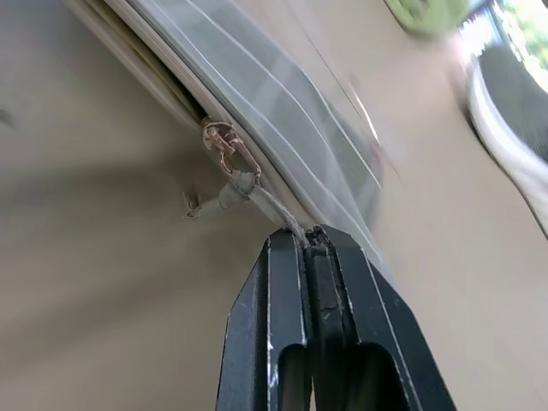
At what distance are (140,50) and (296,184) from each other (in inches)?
2.26

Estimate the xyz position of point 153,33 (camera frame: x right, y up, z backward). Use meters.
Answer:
(-0.031, 0.045, -0.089)

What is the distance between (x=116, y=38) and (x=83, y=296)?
0.077 meters

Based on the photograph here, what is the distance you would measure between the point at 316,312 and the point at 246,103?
0.222 feet

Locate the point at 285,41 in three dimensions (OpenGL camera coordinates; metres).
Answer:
(0.011, 0.110, -0.227)

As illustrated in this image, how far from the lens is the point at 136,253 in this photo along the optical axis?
4.62 inches

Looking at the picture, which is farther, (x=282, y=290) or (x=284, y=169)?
(x=284, y=169)

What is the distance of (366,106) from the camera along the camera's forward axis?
252mm

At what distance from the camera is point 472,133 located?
35.3cm

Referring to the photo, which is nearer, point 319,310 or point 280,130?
point 319,310

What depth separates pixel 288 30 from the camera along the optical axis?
0.769ft

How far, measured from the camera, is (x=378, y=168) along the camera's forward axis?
0.225m

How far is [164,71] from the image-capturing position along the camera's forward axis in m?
0.094

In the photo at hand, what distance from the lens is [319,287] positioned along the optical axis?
0.067 m

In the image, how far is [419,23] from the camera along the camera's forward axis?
368 mm

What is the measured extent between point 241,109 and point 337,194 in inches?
2.08

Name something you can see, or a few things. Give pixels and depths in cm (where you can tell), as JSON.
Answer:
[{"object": "zipper slider", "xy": [221, 138], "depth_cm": 9.2}, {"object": "pull cord", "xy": [257, 198]}]

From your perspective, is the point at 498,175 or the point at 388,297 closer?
the point at 388,297
